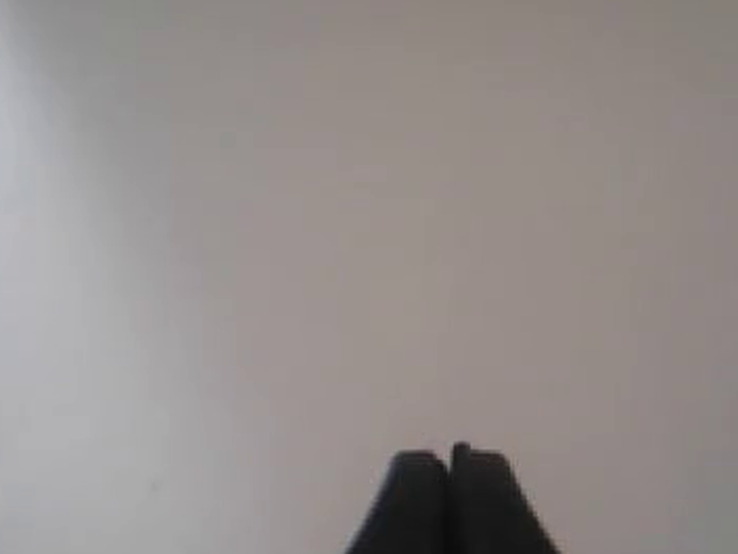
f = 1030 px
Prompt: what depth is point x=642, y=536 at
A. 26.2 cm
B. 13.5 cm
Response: A.

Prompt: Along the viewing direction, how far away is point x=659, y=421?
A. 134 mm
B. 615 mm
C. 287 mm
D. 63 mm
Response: C.

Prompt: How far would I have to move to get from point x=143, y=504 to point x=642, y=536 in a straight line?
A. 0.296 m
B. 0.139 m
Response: B.

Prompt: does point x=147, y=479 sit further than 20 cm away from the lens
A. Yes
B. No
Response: A.

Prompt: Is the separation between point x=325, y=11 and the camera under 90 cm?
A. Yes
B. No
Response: A.

